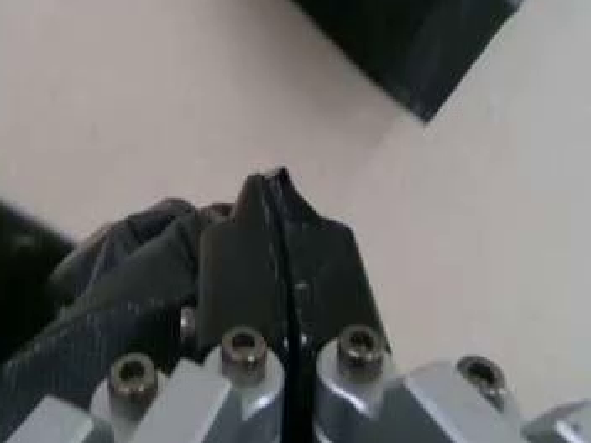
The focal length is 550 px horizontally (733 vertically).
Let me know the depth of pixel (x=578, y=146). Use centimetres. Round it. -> 68
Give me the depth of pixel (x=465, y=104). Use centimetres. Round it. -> 63
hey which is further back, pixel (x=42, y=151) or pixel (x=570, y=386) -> pixel (x=570, y=386)
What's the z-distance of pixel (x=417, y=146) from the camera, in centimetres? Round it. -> 65
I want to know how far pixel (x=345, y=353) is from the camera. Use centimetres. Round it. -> 9
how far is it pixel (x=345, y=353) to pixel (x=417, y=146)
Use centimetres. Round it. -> 58
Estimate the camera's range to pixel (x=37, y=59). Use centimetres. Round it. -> 52
